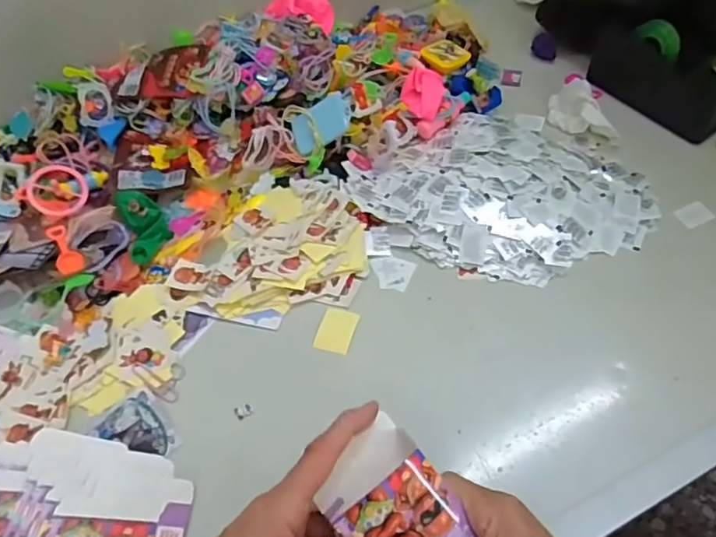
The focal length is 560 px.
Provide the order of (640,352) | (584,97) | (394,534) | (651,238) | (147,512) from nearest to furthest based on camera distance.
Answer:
(394,534)
(147,512)
(640,352)
(651,238)
(584,97)

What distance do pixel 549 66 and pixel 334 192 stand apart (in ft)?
1.065

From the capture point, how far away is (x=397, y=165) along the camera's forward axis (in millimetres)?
567

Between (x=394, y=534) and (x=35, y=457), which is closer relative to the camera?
(x=394, y=534)

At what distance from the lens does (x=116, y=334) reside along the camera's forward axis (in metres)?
0.493

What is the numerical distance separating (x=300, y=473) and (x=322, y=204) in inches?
11.22

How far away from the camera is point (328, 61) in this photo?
624mm

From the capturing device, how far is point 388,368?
18.26 inches

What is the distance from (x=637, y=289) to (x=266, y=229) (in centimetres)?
33.6

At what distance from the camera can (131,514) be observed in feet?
1.309

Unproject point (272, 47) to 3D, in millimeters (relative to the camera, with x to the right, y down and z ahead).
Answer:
(-94, -245, 633)

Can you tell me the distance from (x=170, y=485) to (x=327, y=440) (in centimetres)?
16.5

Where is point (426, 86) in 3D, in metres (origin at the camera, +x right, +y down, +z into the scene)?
(0.069, -0.184, 0.566)

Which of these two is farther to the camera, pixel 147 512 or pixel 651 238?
pixel 651 238

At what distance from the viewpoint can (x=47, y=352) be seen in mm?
491

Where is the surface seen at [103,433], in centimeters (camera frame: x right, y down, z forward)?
(-19.6, 12.8, 45.1)

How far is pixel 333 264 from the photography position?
1.668ft

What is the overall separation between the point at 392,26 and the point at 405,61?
3.42 inches

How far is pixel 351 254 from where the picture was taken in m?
0.514

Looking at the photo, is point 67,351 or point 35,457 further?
point 67,351

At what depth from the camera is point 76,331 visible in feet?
1.633

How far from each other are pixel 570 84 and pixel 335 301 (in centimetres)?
36.1

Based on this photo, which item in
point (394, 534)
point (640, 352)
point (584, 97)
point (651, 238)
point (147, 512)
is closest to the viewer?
point (394, 534)
